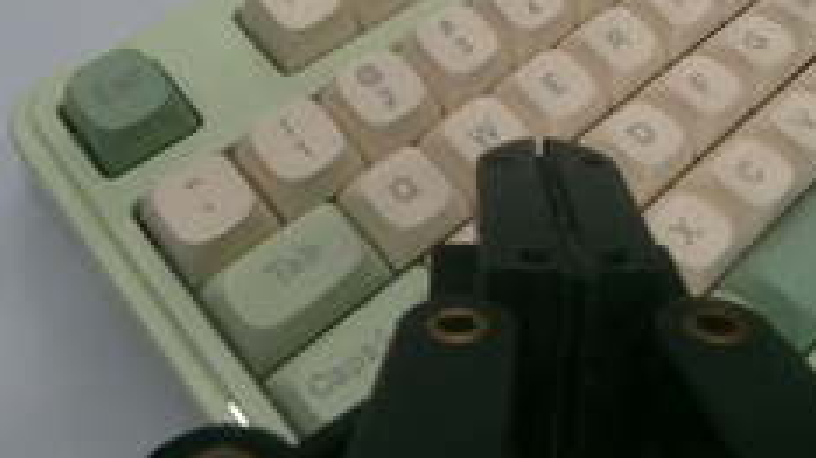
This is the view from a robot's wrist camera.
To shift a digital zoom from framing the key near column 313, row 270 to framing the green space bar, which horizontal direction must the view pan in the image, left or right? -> right
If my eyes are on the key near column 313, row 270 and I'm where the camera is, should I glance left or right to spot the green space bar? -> right
